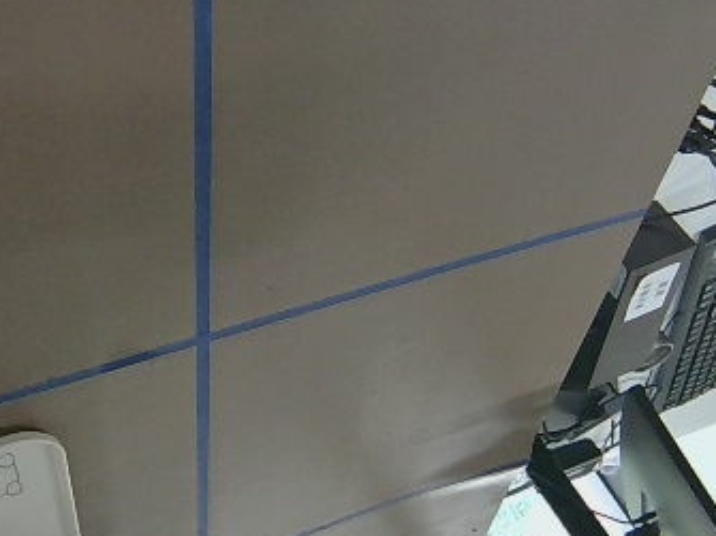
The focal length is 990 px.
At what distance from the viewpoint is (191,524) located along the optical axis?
92.0 centimetres

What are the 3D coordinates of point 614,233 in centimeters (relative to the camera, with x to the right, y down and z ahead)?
(21.7, -2.8, 86.9)

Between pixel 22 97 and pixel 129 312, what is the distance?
0.198 metres

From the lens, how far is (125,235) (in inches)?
23.71

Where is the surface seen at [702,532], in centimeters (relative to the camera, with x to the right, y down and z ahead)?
(34.9, 27.0, 102.5)

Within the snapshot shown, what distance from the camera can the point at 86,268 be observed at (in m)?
0.607

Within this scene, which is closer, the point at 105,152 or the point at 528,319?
the point at 105,152

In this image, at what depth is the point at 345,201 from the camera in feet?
2.212

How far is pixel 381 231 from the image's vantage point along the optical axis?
0.717m

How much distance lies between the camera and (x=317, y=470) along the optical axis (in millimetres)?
954

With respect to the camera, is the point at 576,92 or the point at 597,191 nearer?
the point at 576,92

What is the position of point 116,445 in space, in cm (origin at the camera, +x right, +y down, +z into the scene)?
(-19.0, 14.0, 76.3)

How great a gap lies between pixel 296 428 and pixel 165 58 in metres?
0.433

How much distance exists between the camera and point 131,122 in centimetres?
54.2

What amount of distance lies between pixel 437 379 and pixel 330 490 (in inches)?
7.00

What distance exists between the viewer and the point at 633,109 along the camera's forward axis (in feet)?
2.449

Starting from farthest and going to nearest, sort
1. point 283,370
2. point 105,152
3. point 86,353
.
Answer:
point 283,370, point 86,353, point 105,152

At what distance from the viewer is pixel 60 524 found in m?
0.810

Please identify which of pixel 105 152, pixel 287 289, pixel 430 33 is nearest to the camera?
pixel 105 152

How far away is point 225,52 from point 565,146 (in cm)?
30.2

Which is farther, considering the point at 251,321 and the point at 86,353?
the point at 251,321

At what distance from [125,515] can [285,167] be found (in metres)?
0.396

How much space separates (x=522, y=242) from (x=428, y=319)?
0.326ft
